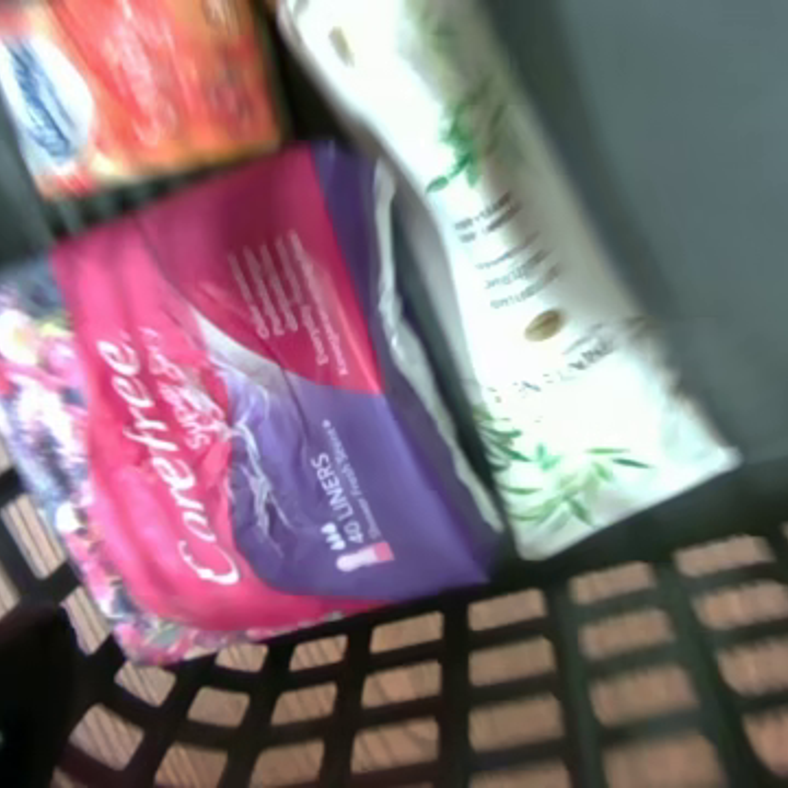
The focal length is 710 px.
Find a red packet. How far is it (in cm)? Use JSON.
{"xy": [134, 77], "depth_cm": 19.8}
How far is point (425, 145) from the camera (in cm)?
18.2
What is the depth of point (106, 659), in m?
0.228
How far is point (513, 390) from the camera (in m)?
0.213
